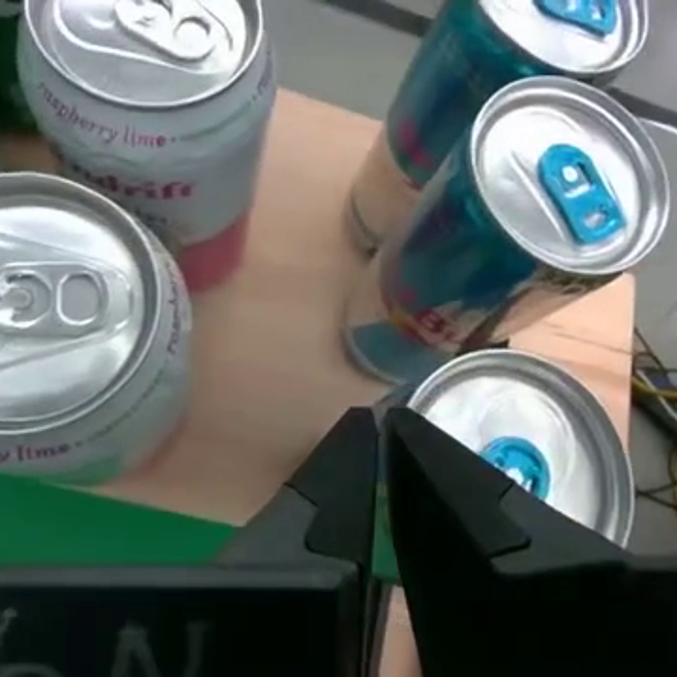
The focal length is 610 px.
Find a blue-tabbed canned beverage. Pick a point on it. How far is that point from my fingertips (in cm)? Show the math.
Where the fingertips would meet: pixel (393, 438), depth: about 10.9 cm
Blue-tabbed canned beverage: pixel (538, 219), depth: about 13.8 cm
Ahead = object depth - fingertip depth = 13.8 - 10.9 = 2.9 cm
Right of the fingertips: about 3.6 cm
Down from the fingertips: about -4.5 cm
Distance = sqrt(ahead^2 + right^2 + down^2) = sqrt(2.9^2 + 3.6^2 + (-4.5)^2) = 6.5 cm
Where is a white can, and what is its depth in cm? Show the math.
Location: (145, 72)
Edge pixels: (53, 145), (262, 145)
Span in the image = 262 - 53 = 209 px
Physical span: about 5.2 cm
Depth = focal length * physical span / span in the image = 610 * 5.2 / 209 = 15.2 cm
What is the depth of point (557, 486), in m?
0.123
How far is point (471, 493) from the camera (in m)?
0.072
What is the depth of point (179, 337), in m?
0.134
